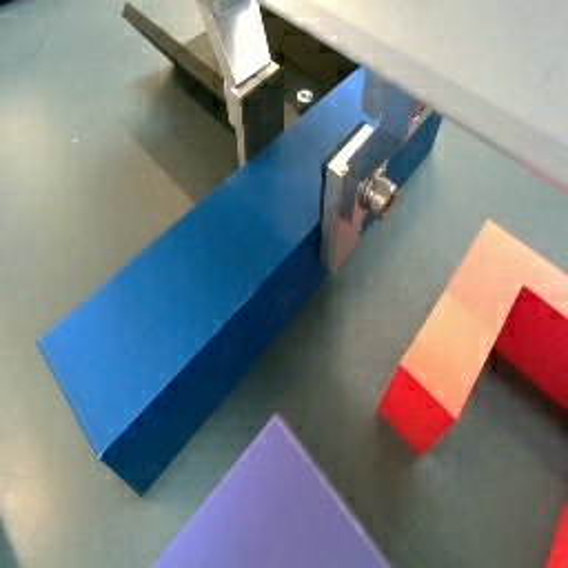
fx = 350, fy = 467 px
For the surface at x=329, y=380 and the surface at x=520, y=174, whose distance to the camera is larger?
a. the surface at x=520, y=174
b. the surface at x=329, y=380
=> a.
Judge whether the surface at x=134, y=282 lies more than 9 centimeters away from the camera.
a. No
b. Yes
=> b.
Is the surface at x=134, y=67 more in the foreground than the surface at x=515, y=398?
a. No
b. Yes
=> a.
How much distance separates the camera from the surface at x=331, y=431?
a. 6 centimeters
b. 13 centimeters
=> b.
